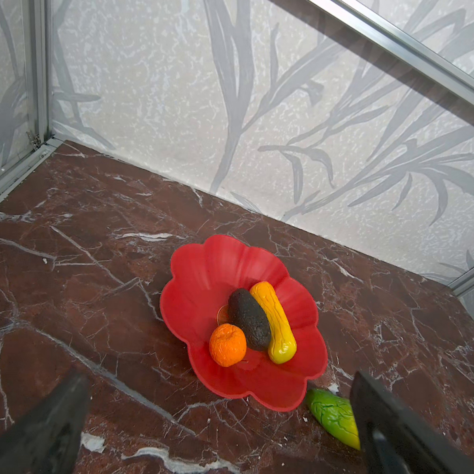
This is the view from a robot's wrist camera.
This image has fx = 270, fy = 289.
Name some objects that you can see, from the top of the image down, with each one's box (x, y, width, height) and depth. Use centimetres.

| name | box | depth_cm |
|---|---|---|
| red bowl | [160, 235, 167, 177] | 43.5 |
| yellow squash | [250, 281, 47, 83] | 36.8 |
| dark avocado | [228, 288, 43, 63] | 37.4 |
| orange tangerine | [209, 324, 38, 43] | 33.6 |
| green yellow vegetable | [305, 389, 55, 61] | 33.0 |

